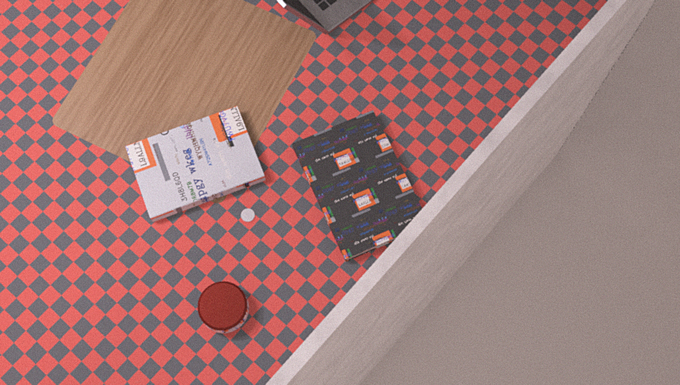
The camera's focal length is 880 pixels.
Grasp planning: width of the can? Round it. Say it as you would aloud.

Nine centimetres

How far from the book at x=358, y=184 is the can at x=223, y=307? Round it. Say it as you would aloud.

Thirty-two centimetres

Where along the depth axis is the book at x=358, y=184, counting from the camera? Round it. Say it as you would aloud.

One hundred fifty-eight centimetres

